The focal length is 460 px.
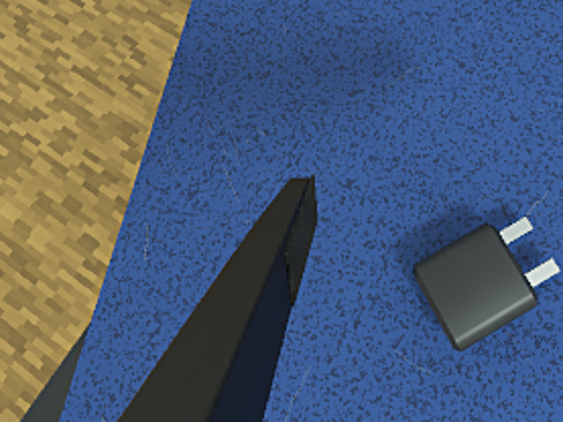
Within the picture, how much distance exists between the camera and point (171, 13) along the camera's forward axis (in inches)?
53.26

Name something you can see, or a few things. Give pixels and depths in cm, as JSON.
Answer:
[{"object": "plug", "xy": [480, 283], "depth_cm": 20.2}]

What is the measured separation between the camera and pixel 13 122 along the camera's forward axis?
4.730 feet

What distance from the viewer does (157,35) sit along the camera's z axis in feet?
4.453

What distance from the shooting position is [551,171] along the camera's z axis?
21.8 cm

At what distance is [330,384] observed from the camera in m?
0.243

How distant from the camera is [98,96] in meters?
1.384

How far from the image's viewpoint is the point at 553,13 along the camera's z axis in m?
0.221
